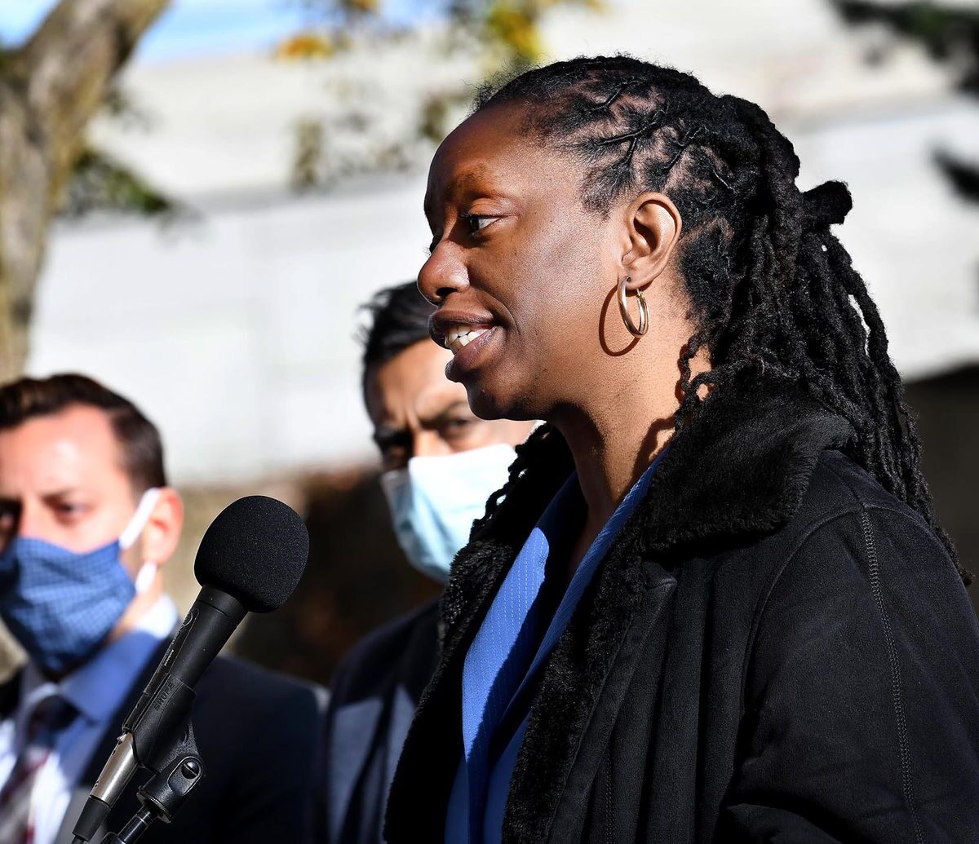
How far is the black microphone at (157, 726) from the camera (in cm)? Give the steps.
Edge pixels: (277, 499), (124, 843)
True span across the view: about 21.2 cm
Span in pixels = sqrt((277 - 124)^2 + (843 - 499)^2) = 376 px
Focal length: about 3570 px
Depth = focal length * true span / span in pixels = 3570 * 21.2 / 376 = 201.3 cm
